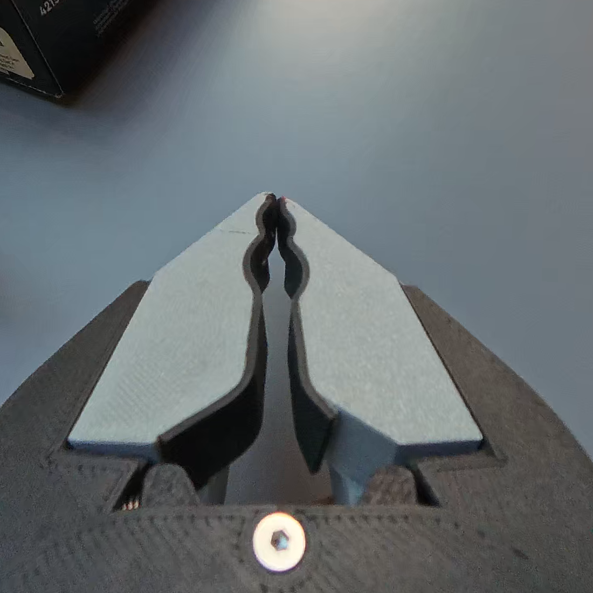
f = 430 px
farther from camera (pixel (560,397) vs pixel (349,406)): Pixel (560,397)
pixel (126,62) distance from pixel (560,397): 23.9 centimetres
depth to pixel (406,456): 6.8 centimetres
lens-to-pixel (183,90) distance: 19.7 centimetres
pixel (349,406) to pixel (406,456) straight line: 1.1 centimetres
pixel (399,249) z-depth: 18.4 centimetres
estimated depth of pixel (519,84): 21.9 centimetres
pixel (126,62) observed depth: 19.9 centimetres
